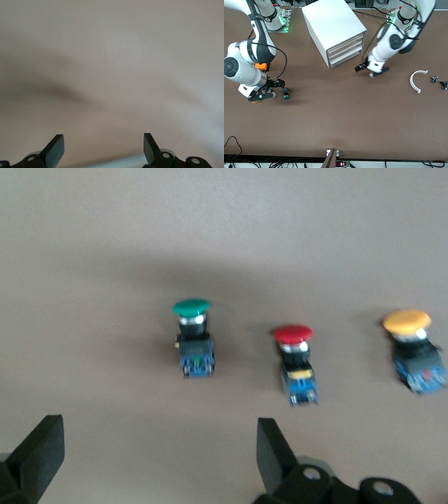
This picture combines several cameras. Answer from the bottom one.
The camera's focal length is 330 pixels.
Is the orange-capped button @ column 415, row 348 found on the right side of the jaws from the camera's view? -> yes
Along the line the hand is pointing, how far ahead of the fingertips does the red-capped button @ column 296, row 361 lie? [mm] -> 171 millimetres
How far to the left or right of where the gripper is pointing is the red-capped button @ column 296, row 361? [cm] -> right: 12.6 centimetres
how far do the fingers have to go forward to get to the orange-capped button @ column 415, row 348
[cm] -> 16.1 centimetres
